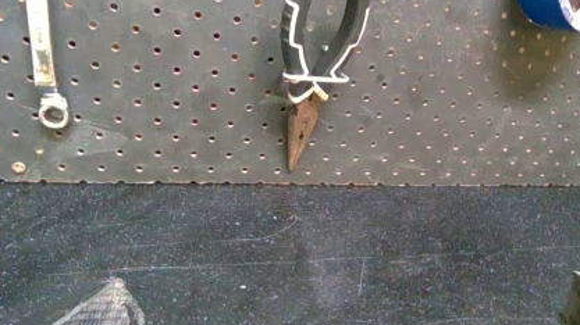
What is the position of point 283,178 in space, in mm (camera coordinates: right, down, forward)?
(-4, 13, 373)

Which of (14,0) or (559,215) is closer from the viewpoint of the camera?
(14,0)

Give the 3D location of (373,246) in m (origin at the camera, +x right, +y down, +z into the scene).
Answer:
(0.062, 0.061, 0.329)

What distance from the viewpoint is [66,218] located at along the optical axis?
0.319 metres

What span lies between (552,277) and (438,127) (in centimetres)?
14.4

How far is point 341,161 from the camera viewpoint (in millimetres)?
374

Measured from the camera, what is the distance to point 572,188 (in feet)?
1.389

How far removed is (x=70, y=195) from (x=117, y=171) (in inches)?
1.36

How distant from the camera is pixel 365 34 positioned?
32.8 cm

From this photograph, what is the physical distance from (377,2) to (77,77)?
215 mm

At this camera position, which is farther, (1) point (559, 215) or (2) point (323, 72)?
(1) point (559, 215)

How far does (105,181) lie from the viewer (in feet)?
1.158

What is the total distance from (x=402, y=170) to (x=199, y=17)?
0.207 metres

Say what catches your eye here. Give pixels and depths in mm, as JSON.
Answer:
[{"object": "wrench", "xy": [32, 2], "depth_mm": 285}, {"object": "pegboard", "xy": [180, 93], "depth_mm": 331}]

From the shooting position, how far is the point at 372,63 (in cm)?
33.9

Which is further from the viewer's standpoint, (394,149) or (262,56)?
(394,149)

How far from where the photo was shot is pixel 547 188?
1.372 feet

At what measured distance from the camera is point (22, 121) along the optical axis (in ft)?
1.064
